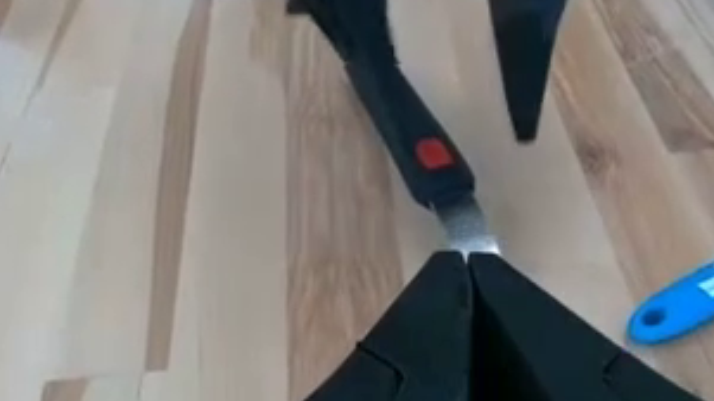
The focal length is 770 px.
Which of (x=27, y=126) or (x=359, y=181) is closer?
(x=359, y=181)

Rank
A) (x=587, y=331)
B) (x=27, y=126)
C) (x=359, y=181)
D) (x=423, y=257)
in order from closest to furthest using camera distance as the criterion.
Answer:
(x=587, y=331), (x=423, y=257), (x=359, y=181), (x=27, y=126)

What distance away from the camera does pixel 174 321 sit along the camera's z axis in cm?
30.1

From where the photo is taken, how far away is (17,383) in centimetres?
28.7

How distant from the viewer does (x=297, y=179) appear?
34.9 cm

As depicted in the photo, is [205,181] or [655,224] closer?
[655,224]

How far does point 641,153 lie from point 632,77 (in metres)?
0.058

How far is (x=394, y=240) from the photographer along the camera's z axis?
0.322m

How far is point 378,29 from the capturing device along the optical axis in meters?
0.276

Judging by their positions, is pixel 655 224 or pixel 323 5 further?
pixel 655 224

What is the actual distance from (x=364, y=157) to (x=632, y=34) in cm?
17.4

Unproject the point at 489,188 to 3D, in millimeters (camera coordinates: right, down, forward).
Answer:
(59, -6, 340)

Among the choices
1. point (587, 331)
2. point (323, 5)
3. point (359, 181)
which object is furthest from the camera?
point (359, 181)

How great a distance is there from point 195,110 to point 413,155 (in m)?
0.137

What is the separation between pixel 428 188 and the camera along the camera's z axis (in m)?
0.304

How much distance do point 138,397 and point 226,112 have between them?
0.154 m

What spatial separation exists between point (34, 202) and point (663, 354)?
0.882 feet

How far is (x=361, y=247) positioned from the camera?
1.051ft

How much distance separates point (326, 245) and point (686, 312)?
0.466 ft

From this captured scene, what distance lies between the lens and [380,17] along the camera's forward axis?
276mm

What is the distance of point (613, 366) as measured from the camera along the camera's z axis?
69 mm

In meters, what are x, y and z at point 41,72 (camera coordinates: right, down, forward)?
(-0.167, -0.068, 0.413)

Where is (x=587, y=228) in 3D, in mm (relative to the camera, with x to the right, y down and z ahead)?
(97, 12, 321)
